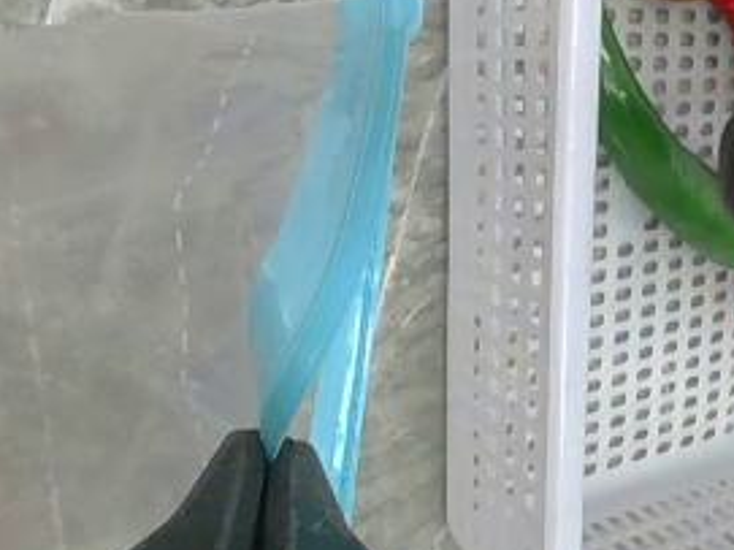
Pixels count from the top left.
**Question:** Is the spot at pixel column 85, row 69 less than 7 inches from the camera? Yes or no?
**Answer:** No

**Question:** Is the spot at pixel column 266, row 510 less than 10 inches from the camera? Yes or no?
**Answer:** Yes

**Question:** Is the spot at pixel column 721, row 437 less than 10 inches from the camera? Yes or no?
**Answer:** No

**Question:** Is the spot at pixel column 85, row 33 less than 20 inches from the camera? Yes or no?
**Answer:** Yes

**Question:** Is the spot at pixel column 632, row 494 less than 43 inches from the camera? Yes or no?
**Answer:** Yes

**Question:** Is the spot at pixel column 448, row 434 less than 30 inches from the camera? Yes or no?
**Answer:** Yes

